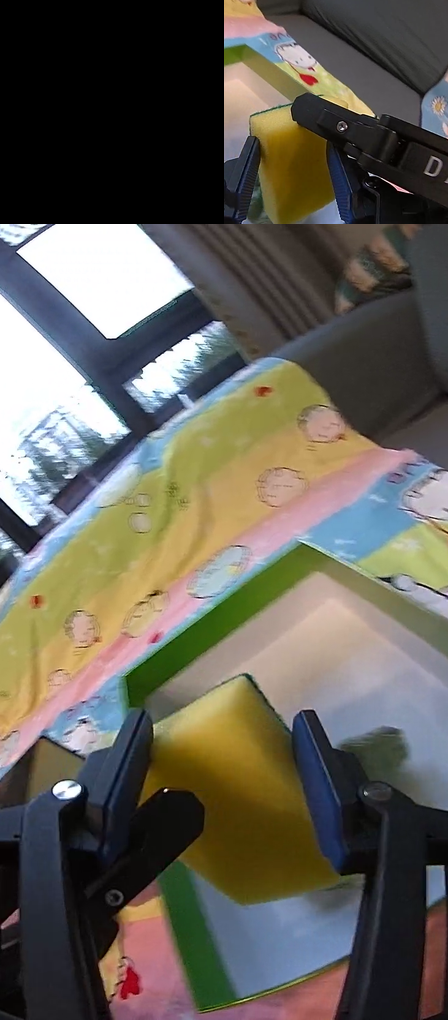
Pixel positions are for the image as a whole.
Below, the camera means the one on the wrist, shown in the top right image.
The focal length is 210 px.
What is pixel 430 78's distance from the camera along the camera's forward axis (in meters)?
0.592

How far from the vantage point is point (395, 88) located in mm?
587

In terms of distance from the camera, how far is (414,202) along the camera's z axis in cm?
7.4

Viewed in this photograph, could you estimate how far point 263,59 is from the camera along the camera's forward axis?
0.295 metres

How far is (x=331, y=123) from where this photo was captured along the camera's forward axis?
9.2cm

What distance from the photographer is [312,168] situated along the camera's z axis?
0.414ft

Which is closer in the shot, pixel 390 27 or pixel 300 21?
pixel 390 27

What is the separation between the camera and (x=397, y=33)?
613 millimetres

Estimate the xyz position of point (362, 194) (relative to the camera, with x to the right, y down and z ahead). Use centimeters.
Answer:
(1.1, 3.1, 7.7)

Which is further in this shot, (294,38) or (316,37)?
(316,37)

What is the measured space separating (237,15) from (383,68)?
473 millimetres

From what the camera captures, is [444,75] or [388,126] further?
[444,75]

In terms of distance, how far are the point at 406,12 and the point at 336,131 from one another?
0.653 m

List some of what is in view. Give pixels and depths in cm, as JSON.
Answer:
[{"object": "grey sofa", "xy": [383, 15], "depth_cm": 62.5}, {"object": "yellow sponge", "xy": [296, 161], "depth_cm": 11.7}]

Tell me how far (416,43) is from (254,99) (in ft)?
1.642

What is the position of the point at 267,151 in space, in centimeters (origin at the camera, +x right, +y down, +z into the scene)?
(-3.4, 2.1, 10.5)

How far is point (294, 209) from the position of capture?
0.134 metres

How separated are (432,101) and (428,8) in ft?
0.964
